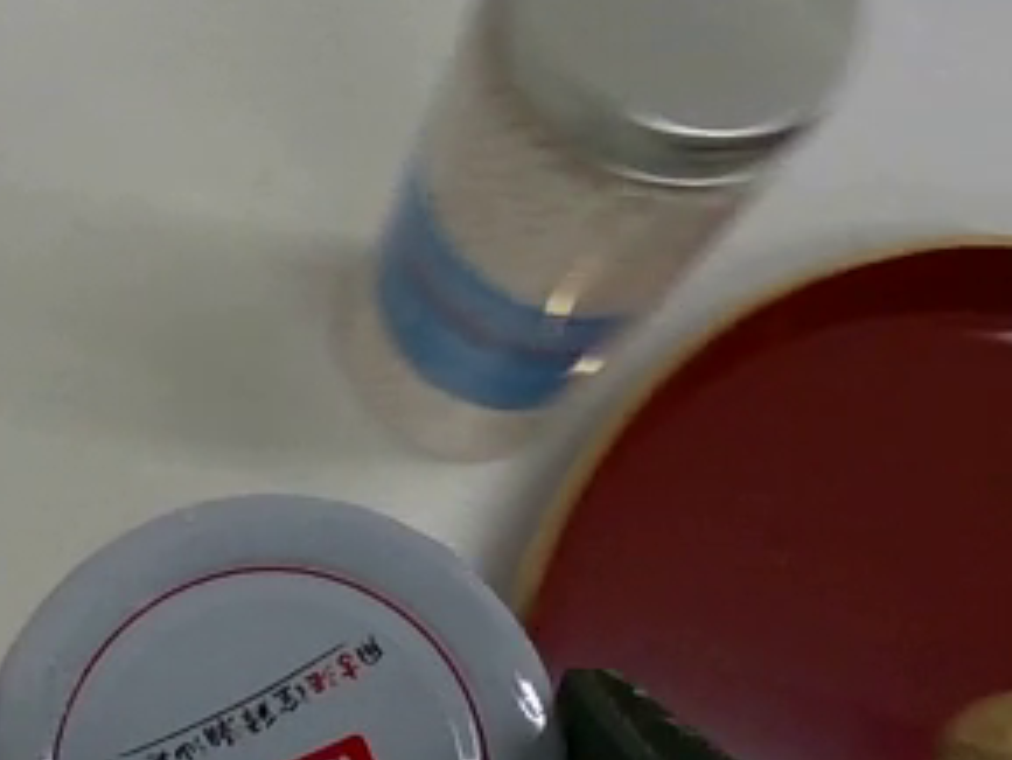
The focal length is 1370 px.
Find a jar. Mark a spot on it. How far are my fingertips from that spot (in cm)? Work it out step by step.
Where the fingertips would meet: at (273, 701), depth ≈ 14.9 cm
Jar: at (660, 36), depth ≈ 20.5 cm
Forward = object depth - fingertip depth = 20.5 - 14.9 = 5.6 cm
Right of the fingertips ≈ 5.6 cm
Down from the fingertips ≈ -9.4 cm
Total distance = √(forward² + right² + down²) = √(5.6² + 5.6² + (-9.4)²) = 12.3 cm
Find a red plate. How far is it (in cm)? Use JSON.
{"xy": [1010, 544], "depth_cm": 35.5}
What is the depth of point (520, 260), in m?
0.246
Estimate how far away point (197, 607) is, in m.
0.131
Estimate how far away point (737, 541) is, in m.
0.344
